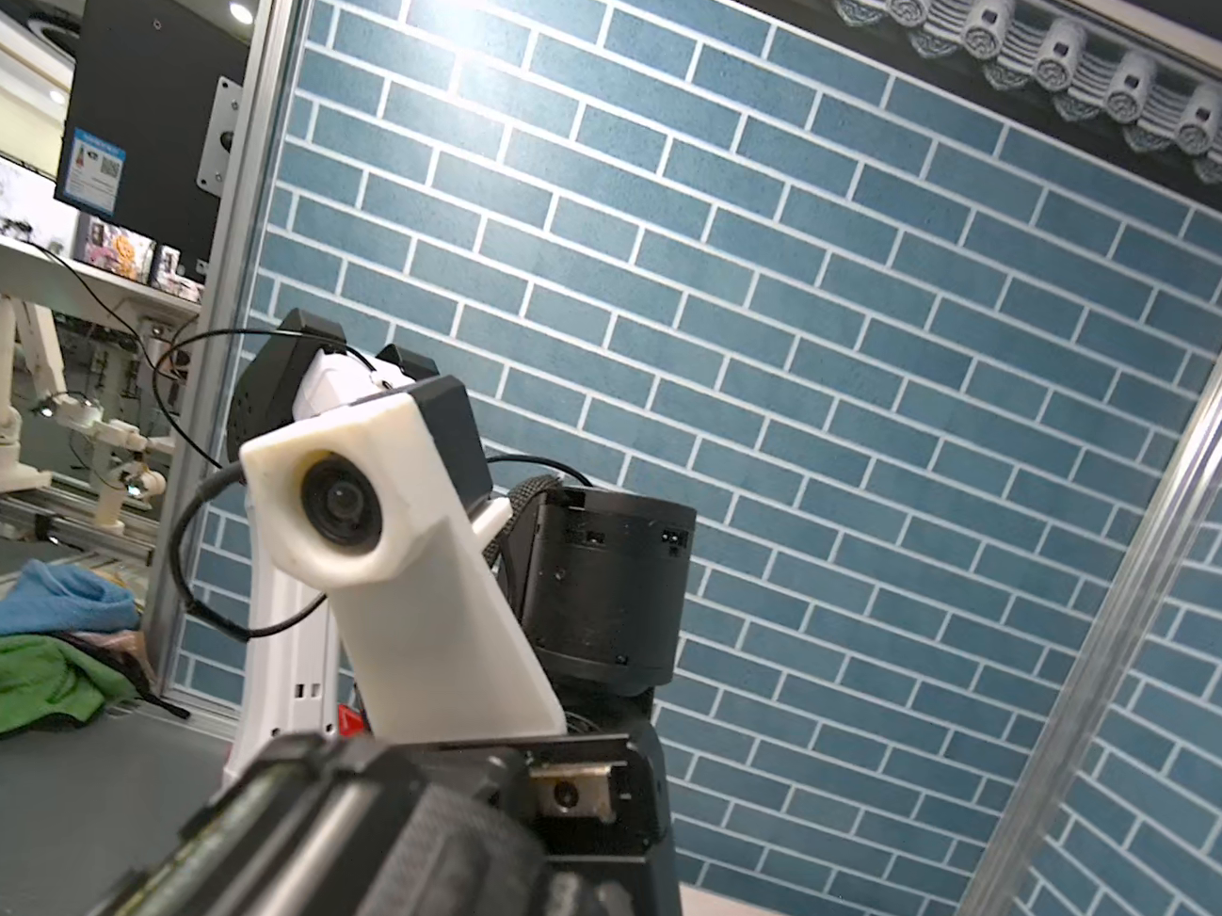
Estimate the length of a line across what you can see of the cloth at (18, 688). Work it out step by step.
Real size ≈ 8.3 cm
Opposite edges: (11, 637), (25, 729)
Size in the image = √((25 - 11)² + (729 - 637)²) = 93 px
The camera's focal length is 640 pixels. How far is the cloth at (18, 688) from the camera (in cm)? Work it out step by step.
Depth = focal length · real size / size in the image = 640 · 8.3 / 93 = 57.1 cm
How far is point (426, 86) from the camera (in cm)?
61.7
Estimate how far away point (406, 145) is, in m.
0.63
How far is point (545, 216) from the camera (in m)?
0.64
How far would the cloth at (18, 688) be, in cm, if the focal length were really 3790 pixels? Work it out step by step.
Depth = focal length · real size / size in the image = 3790 · 8.3 / 93 = 338.2 cm
